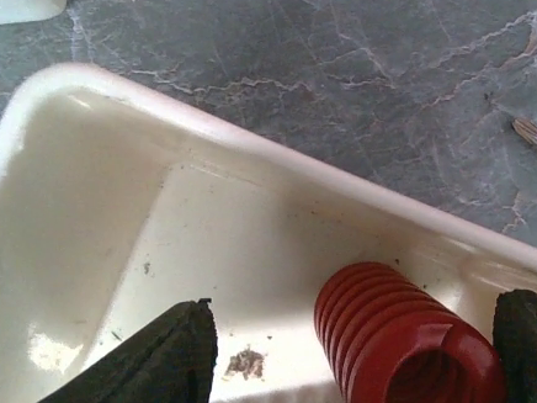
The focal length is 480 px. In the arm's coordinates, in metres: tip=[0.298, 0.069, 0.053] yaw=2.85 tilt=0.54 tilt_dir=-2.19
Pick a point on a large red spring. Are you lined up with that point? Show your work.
Large red spring: pixel (419, 375)
Where the gripper would land: (339, 317)
Error right in the image ≈ 0.016 m
Error up in the image ≈ -0.011 m
Image right, in the arm's axes = (cos(yaw), sin(yaw)) = (cos(2.85), sin(2.85)) = (-0.958, 0.287)
Image up, in the arm's axes = (-sin(yaw), cos(yaw)) = (-0.287, -0.958)
Move = error right · image right + error up · image up = 0.016 · (-0.958, 0.287) + (-0.011) · (-0.287, -0.958) = (-0.012, 0.015) m
New position = tip + move = (0.298, 0.069) + (-0.012, 0.015) = (0.286, 0.084) m
Length of the move = √((-0.012)² + 0.015²) = 0.019 m
Lined up (within 0.02 m)? 0.019 < 0.02, so yes
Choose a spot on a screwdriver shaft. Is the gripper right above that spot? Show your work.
Screwdriver shaft: pixel (526, 128)
Where the gripper would land: (339, 317)
Error right in the image ≈ 0.063 m
Error up in the image ≈ 0.044 m
Image right, in the arm's axes = (cos(yaw), sin(yaw)) = (cos(2.85), sin(2.85)) = (-0.958, 0.287)
Image up, in the arm's axes = (-sin(yaw), cos(yaw)) = (-0.287, -0.958)
Move = error right · image right + error up · image up = 0.063 · (-0.958, 0.287) + 0.044 · (-0.287, -0.958) = (-0.073, -0.024) m
New position = tip + move = (0.298, 0.069) + (-0.073, -0.024) = (0.225, 0.045) m
Length of the move = √((-0.073)² + (-0.024)²) = 0.077 m
Lined up (within 0.02 m)? 0.077 ≥ 0.02, so no
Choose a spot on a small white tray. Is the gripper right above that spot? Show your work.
Small white tray: pixel (222, 219)
Where the gripper would land: (339, 317)
Error right in the image ≈ -0.026 m
Error up in the image ≈ 0.017 m
Image right, in the arm's axes = (cos(yaw), sin(yaw)) = (cos(2.85), sin(2.85)) = (-0.958, 0.287)
Image up, in the arm's axes = (-sin(yaw), cos(yaw)) = (-0.287, -0.958)
Move = error right · image right + error up · image up = -0.026 · (-0.958, 0.287) + 0.017 · (-0.287, -0.958) = (0.020, -0.024) m
New position = tip + move = (0.298, 0.069) + (0.020, -0.024) = (0.318, 0.045) m
Length of the move = √(0.020² + (-0.024)²) = 0.031 m
Lined up (within 0.02 m)? 0.031 ≥ 0.02, so no
